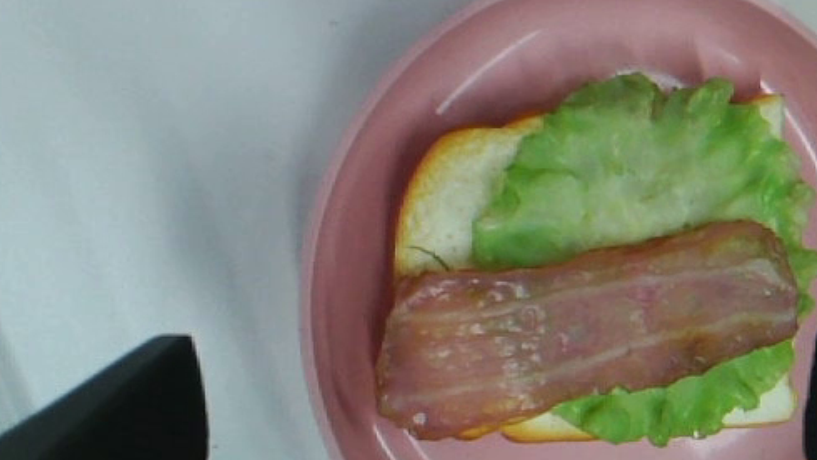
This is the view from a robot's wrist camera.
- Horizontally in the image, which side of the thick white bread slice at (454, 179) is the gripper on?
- right
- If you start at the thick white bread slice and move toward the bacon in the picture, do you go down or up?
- down
